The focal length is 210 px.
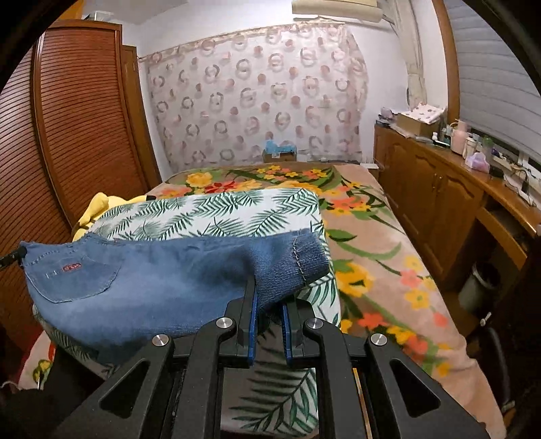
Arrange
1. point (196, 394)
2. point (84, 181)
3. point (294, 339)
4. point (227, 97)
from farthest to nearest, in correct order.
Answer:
point (227, 97) → point (84, 181) → point (294, 339) → point (196, 394)

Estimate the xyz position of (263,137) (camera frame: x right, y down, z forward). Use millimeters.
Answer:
(-11, -997, 1955)

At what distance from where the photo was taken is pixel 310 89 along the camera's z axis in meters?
1.623

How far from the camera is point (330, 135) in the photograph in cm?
184.8

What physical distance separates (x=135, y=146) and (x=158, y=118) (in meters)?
1.017

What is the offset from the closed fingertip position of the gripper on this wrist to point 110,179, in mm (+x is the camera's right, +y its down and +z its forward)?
(-856, -379, 836)

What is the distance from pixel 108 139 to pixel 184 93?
118.6 centimetres

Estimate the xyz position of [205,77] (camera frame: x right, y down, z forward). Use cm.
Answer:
(-56.0, -154.4, 159.7)

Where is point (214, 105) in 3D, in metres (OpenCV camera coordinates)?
(-0.476, -1.300, 1.769)

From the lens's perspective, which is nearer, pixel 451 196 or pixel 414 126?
pixel 451 196

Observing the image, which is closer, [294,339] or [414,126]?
[294,339]

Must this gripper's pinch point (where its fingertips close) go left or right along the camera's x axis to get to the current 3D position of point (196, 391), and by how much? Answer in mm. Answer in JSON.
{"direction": "left", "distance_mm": 21}

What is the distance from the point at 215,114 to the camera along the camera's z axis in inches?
71.98

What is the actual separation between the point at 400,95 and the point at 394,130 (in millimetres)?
508

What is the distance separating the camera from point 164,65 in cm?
148.4

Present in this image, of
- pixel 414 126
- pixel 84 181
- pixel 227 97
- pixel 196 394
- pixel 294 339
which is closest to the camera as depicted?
pixel 196 394

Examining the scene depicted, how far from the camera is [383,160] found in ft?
5.622

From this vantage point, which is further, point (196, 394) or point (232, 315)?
point (232, 315)

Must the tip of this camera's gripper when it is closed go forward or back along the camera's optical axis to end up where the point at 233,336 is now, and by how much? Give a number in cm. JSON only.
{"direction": "back", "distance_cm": 5.1}

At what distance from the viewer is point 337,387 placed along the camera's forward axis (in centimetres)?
5.2

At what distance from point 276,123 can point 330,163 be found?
30.22 inches

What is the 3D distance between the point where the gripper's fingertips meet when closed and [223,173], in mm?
1427

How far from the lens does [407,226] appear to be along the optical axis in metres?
1.444

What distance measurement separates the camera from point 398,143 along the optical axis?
4.613ft

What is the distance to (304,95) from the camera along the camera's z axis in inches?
65.75

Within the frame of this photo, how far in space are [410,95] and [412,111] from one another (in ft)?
0.612

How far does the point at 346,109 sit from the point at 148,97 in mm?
1975
